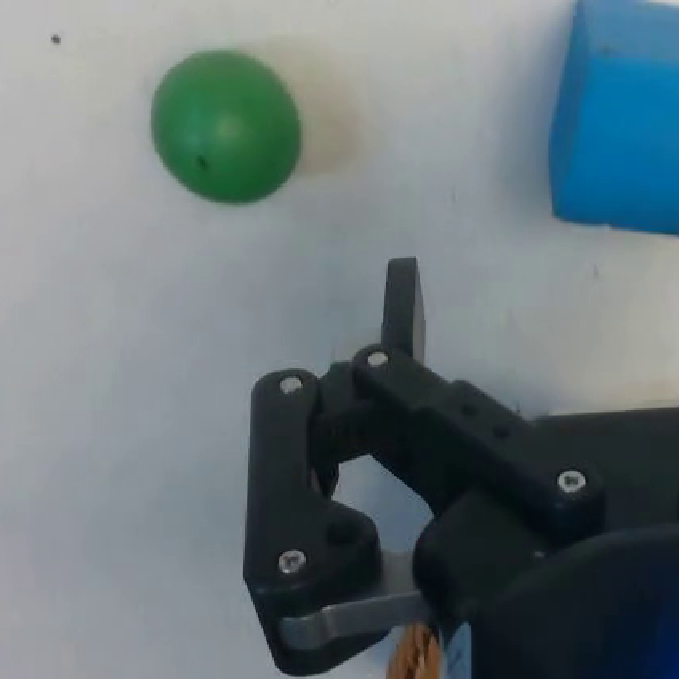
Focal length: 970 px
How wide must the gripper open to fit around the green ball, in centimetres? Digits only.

4.3

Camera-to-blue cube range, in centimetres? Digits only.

25.6

